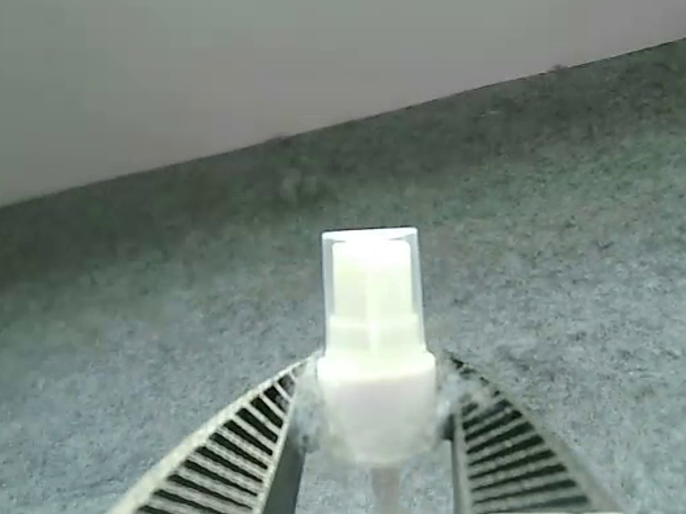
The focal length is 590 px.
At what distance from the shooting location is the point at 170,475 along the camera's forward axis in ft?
0.298

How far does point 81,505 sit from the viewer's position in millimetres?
304

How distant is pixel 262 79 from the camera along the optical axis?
0.485 meters

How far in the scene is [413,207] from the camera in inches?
16.29

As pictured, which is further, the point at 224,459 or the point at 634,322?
the point at 634,322

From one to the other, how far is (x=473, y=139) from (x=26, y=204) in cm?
38.3

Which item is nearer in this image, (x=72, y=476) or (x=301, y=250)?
(x=72, y=476)

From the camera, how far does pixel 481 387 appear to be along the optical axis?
0.105m

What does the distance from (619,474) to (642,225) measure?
0.163 m

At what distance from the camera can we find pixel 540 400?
28.9cm

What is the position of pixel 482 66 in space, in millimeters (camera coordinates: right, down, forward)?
(116, -159, 497)

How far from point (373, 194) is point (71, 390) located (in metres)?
0.237

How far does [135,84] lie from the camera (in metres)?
0.477

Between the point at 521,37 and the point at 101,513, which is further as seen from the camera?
the point at 521,37

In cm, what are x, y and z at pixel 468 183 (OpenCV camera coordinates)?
(8.9, -5.2, 41.8)

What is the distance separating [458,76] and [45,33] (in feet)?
1.047

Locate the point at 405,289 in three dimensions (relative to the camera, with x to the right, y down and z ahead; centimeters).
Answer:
(1.0, 0.5, 9.7)

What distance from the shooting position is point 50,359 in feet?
1.261

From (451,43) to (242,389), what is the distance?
321 mm

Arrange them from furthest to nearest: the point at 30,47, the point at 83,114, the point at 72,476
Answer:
the point at 83,114
the point at 30,47
the point at 72,476

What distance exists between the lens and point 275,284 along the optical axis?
1.273 feet

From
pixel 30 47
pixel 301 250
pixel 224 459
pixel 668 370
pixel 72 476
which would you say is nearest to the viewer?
pixel 224 459

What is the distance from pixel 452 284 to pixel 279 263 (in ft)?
0.391
